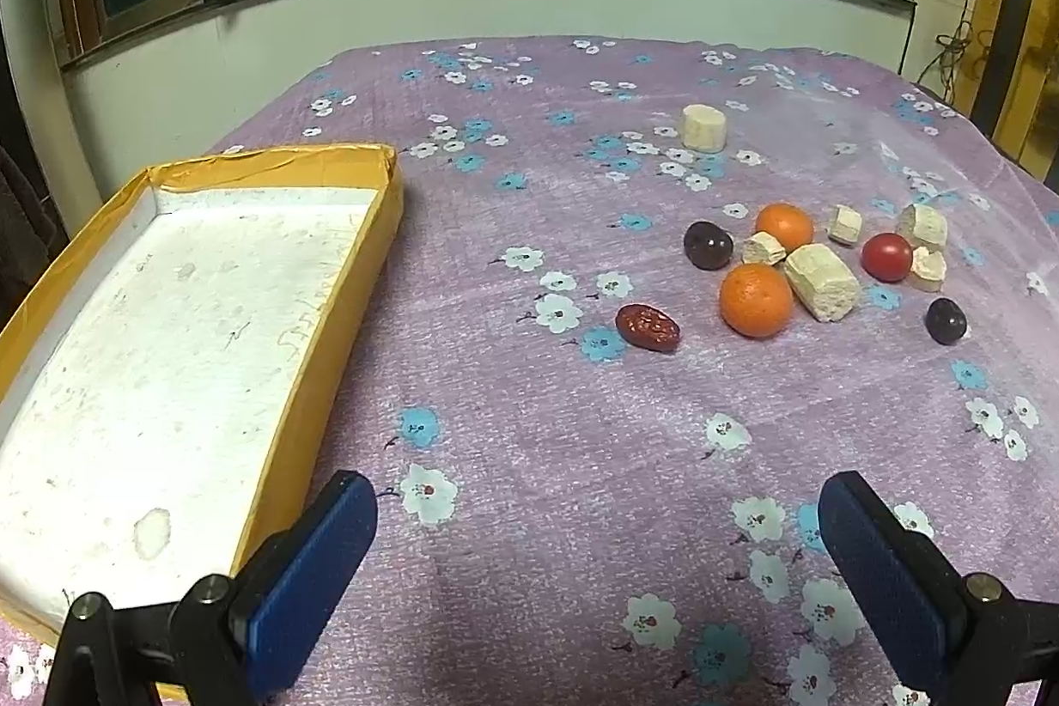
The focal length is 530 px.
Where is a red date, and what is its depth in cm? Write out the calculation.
Location: (648, 326)
Edges: (615, 316), (680, 340)
Apparent span = √((680 − 615)² + (340 − 316)²) = 69 px
Physical span ≈ 3.1 cm
Depth = focal length × physical span ÷ apparent span = 530 × 3.1 ÷ 69 = 23.8 cm
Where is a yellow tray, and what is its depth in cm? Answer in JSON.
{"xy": [347, 290], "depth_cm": 21.0}
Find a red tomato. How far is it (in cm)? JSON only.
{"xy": [885, 256], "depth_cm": 27.3}
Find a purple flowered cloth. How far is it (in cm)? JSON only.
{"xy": [570, 428], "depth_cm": 20.4}
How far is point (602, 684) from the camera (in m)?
0.132
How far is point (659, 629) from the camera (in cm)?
14.6
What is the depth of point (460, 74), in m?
0.497
